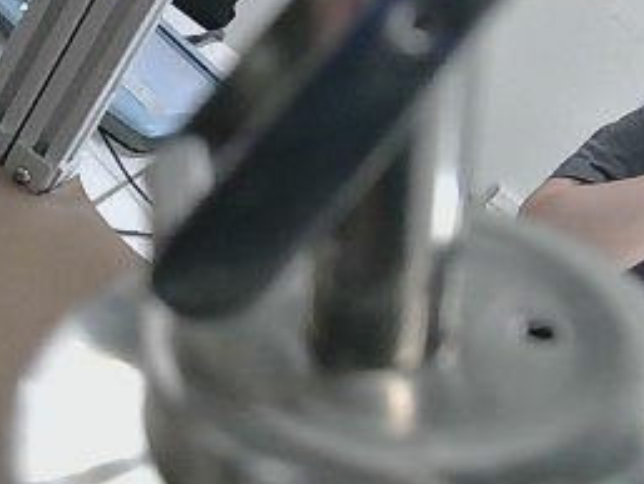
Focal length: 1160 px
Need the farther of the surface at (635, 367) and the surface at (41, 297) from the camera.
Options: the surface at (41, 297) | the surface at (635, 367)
the surface at (41, 297)
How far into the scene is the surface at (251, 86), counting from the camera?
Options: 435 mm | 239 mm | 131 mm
131 mm
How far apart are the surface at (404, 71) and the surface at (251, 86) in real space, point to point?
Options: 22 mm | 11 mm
22 mm
